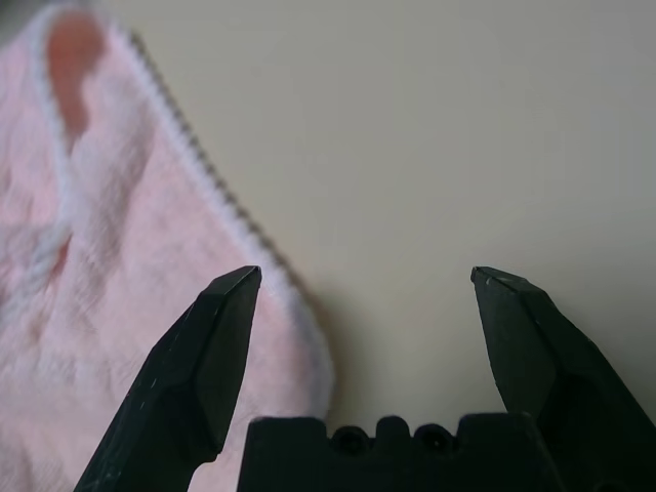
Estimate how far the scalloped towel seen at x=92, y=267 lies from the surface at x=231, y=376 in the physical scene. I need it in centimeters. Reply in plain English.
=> The actual distance between the surface at x=231, y=376 and the scalloped towel seen at x=92, y=267 is close to 13.2 centimetres.
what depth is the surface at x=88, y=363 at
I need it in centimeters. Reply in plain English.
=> The depth of the surface at x=88, y=363 is 17.6 centimetres.
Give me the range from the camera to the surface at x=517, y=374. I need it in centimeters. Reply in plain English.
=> Measured from the camera, the surface at x=517, y=374 is 9.4 centimetres away.
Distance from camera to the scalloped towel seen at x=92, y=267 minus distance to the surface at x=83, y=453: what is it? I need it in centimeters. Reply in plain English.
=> The scalloped towel seen at x=92, y=267 is farther from the camera than the surface at x=83, y=453 by 2.9 centimetres.
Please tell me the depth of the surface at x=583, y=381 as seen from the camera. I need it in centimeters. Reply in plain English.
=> The distance from the camera to the surface at x=583, y=381 comes out to 7.5 centimetres.
